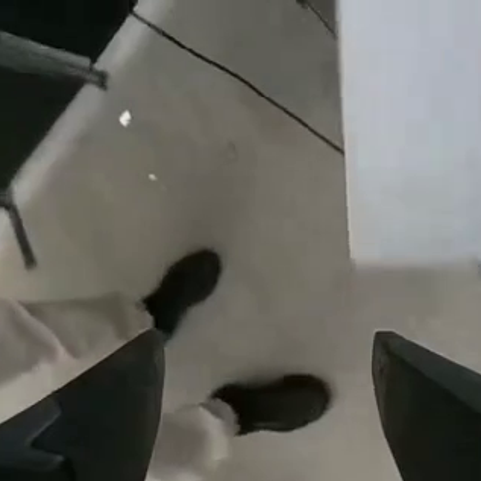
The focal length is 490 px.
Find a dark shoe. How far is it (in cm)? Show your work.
Location: (276, 407)
Opposite edges: (234, 412), (329, 396)
Size in the image = sqrt((329 - 234)**2 + (412 - 396)**2) = 96 px
Physical size ~ 21.3 cm
Distance = focal length * physical size / size in the image = 490 * 21.3 / 96 = 108.7 cm
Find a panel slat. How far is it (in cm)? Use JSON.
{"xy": [414, 43], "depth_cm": 14.2}
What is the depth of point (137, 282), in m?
1.300
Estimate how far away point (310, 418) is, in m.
1.029
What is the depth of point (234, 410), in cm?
108.9
